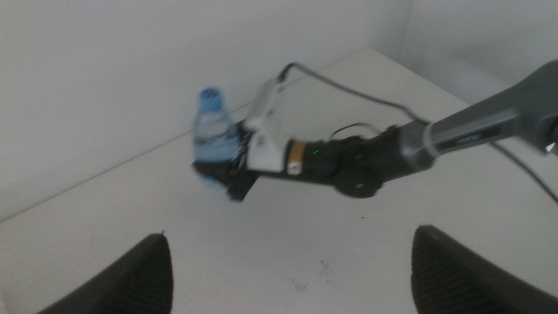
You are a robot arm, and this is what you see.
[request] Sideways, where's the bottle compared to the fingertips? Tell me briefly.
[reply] Something like 9.1 cm left.
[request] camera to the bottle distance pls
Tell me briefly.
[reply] The depth is 54.7 cm.
